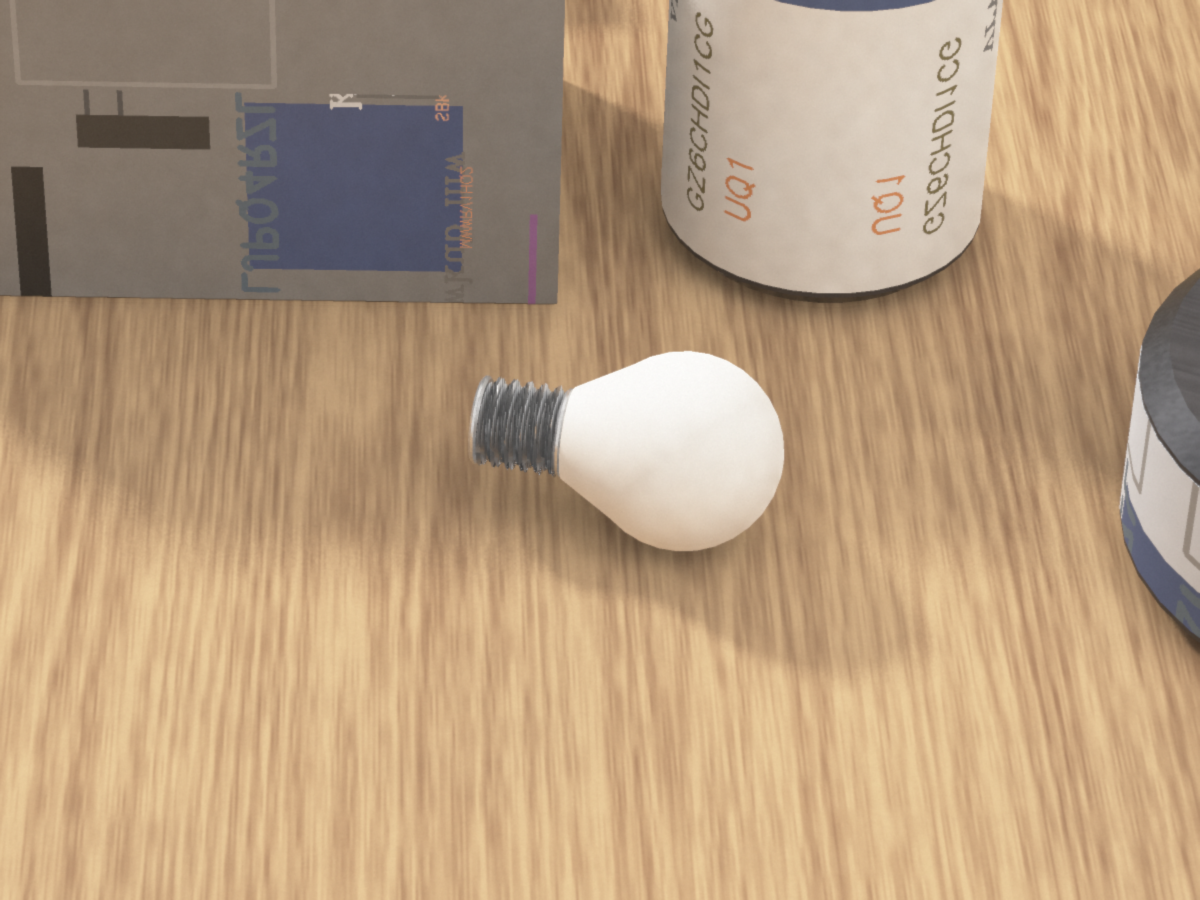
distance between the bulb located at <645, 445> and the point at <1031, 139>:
13.7 cm
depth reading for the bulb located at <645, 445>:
59.6 cm
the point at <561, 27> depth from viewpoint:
62.8 cm
